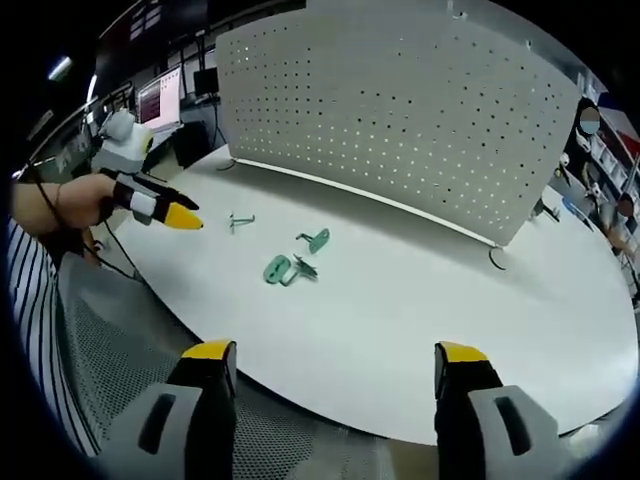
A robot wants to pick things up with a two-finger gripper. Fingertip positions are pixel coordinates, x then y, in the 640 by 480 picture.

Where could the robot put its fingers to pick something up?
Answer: [[311, 235], [329, 252]]

